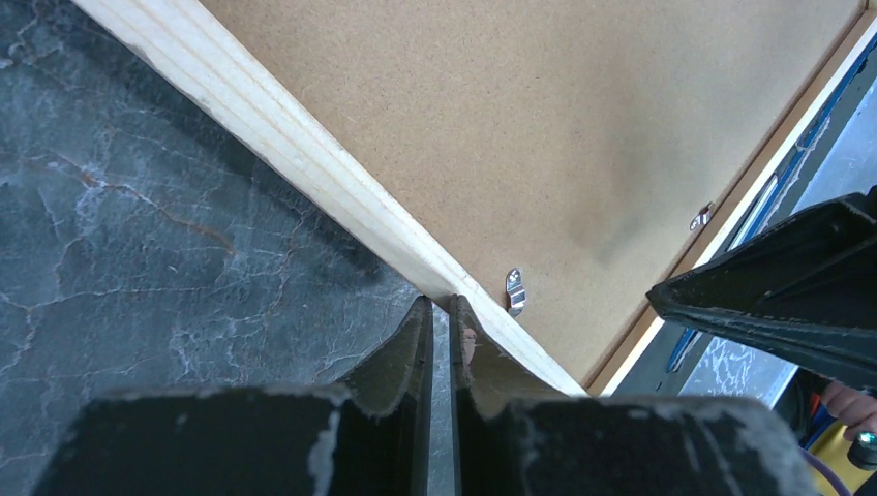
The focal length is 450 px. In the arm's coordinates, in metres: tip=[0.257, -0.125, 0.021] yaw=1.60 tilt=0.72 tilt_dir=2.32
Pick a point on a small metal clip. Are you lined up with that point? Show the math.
Small metal clip: at (516, 291)
Where the gripper would land if it went straight down: (419, 288)
Offset right in the image ≈ 0.044 m
Offset up in the image ≈ -0.014 m
Image right, in the arm's axes = (cos(yaw), sin(yaw)) = (cos(1.60), sin(1.60)) = (-0.029, 1.000)
Image up, in the arm's axes = (-sin(yaw), cos(yaw)) = (-1.000, -0.029)
Move = offset right × image right + offset up × image up = 0.044 × (-0.029, 1.000) + (-0.014) × (-1.000, -0.029) = (0.013, 0.044) m
Target = tip + move = (0.257, -0.125) + (0.013, 0.044) = (0.270, -0.081) m
Length of the move = √(0.013² + 0.044²) = 0.046 m
Lined up (within 0.02 m)? 0.046 ≥ 0.02, so no
